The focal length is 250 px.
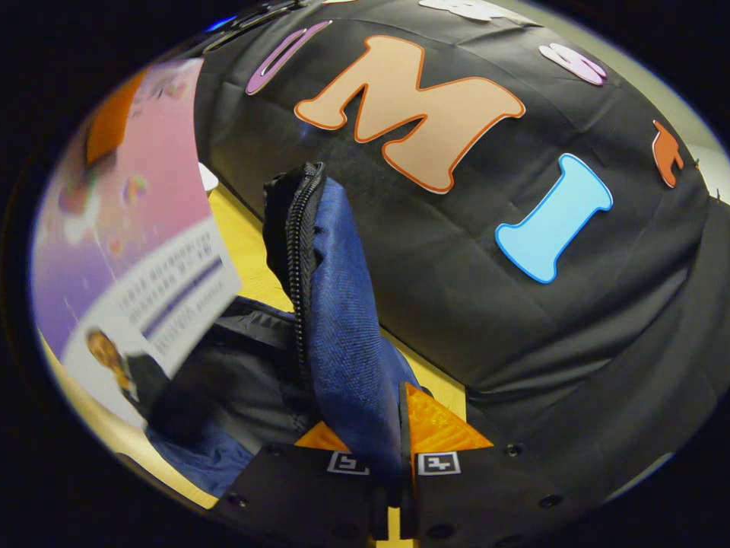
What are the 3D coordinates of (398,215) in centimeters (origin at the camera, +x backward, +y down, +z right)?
(-45.1, -12.9, 6.3)

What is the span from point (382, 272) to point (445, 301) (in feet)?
0.491

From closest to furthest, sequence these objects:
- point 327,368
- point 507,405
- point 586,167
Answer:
point 327,368, point 586,167, point 507,405

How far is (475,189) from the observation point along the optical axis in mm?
392

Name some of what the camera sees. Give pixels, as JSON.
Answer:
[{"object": "book", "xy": [129, 266]}, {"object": "schoolbag", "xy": [343, 320]}]

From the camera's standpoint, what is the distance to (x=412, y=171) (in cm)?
40.9

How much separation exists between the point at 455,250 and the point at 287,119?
0.490m

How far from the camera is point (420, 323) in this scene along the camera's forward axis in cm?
52.2

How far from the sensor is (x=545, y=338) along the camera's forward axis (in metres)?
0.436

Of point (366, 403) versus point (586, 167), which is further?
point (586, 167)

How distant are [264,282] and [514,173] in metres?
0.557

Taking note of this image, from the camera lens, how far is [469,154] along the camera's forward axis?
36.7 centimetres

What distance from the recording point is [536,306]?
0.423m

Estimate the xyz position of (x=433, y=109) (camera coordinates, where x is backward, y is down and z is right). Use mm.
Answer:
(-334, -341, 109)

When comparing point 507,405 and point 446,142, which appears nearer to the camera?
point 446,142

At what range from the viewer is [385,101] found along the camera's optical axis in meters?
0.343

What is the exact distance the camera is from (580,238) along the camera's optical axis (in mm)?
354

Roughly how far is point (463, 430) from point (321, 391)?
65mm
